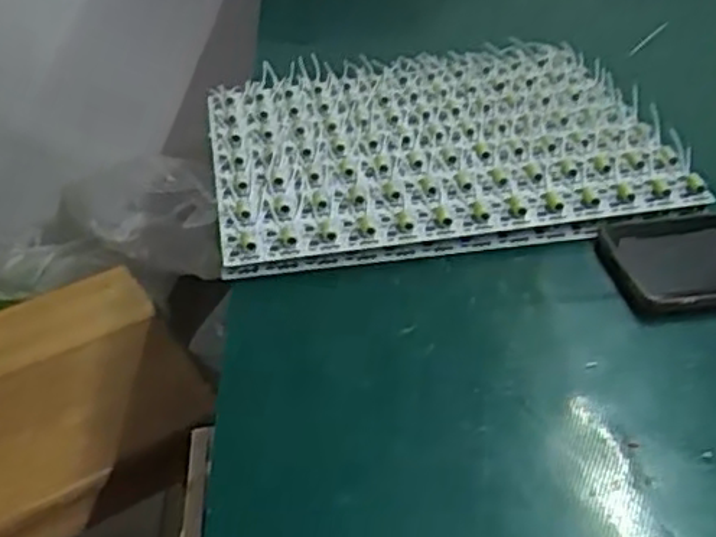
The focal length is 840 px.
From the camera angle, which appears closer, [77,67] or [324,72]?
[324,72]

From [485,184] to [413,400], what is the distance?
17.8 cm

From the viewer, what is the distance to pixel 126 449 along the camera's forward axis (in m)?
0.674

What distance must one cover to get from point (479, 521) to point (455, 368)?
8.5 cm

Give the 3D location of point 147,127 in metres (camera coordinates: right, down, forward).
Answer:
(-0.370, -0.248, 1.487)

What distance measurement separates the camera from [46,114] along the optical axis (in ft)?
4.983

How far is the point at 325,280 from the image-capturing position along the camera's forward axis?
18.29 inches

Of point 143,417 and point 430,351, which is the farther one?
point 143,417

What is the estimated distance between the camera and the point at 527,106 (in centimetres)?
59.1

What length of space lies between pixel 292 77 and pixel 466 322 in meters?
0.317

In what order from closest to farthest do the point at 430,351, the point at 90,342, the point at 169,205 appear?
the point at 430,351
the point at 90,342
the point at 169,205

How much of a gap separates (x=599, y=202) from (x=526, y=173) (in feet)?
0.164

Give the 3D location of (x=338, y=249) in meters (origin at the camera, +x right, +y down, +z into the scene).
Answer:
(-0.011, -0.011, 0.474)

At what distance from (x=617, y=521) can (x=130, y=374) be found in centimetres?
50.2

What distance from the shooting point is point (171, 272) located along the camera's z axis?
138.6 cm

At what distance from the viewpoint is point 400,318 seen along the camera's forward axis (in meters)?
0.435

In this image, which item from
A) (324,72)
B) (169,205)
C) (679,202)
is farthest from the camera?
(169,205)

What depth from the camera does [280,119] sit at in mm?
600

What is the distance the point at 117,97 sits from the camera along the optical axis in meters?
1.480

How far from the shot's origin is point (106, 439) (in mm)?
687

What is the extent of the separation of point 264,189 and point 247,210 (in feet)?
0.086

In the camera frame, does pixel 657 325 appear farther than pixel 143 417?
No

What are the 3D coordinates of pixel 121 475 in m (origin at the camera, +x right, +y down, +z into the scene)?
(-0.190, 0.167, 0.682)
